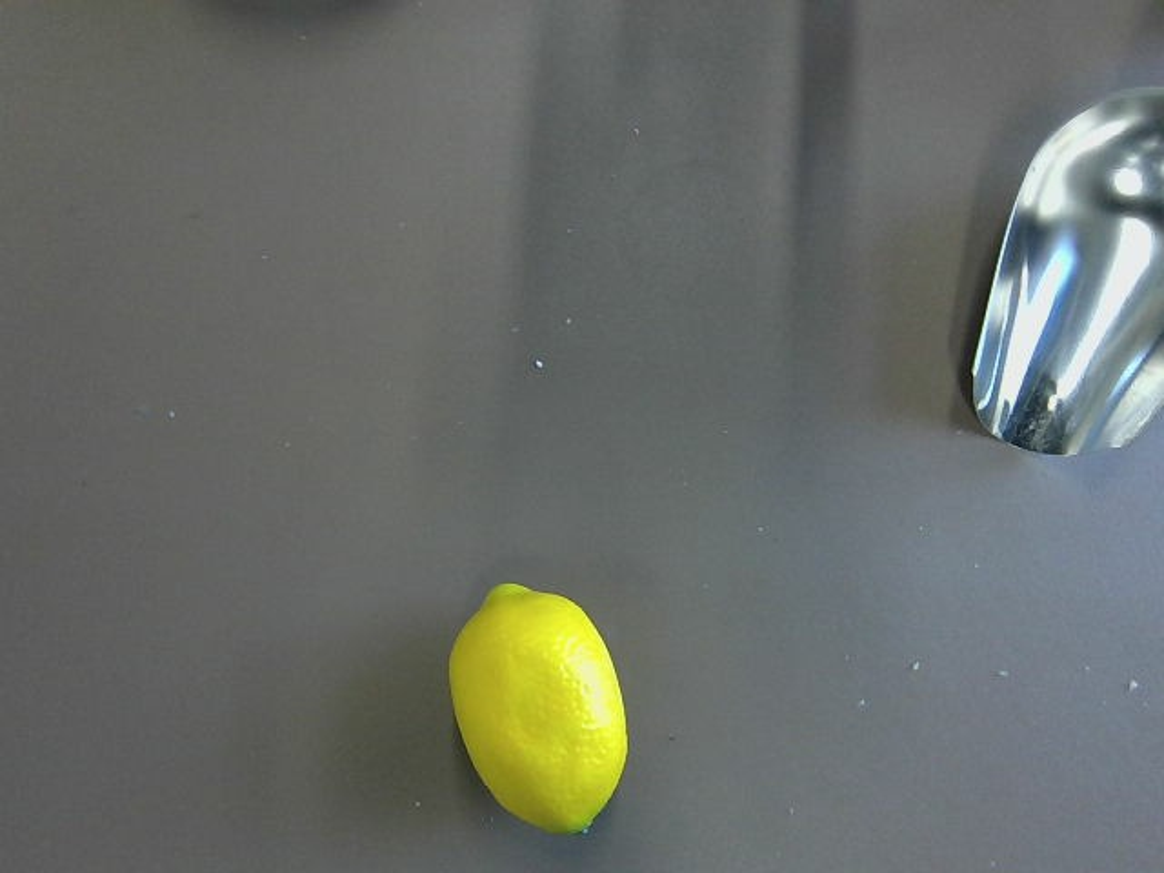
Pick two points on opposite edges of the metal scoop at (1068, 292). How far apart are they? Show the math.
Actual span ≈ 13.7 cm
Edges: (1068, 122), (1068, 453)
Apparent span = 453 - 122 = 331 px
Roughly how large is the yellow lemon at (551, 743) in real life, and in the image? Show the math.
Actual span ≈ 9.2 cm
Edges: (499, 587), (580, 830)
Apparent span = √((580 - 499)² + (830 - 587)²) = 256 px
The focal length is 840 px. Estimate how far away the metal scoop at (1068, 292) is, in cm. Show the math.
Distance from the camera = focal length × actual span / apparent span = 840 × 13.7 / 331 = 34.8 cm
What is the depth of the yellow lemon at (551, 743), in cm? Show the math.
Distance from the camera = focal length × actual span / apparent span = 840 × 9.2 / 256 = 30.2 cm
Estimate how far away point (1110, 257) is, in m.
0.34
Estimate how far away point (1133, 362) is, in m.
0.34
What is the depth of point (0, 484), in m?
0.38
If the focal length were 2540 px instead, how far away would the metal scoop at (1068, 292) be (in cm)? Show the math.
Distance from the camera = focal length × actual span / apparent span = 2540 × 13.7 / 331 = 105.1 cm
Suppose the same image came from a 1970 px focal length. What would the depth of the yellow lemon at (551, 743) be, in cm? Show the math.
Distance from the camera = focal length × actual span / apparent span = 1970 × 9.2 / 256 = 70.8 cm
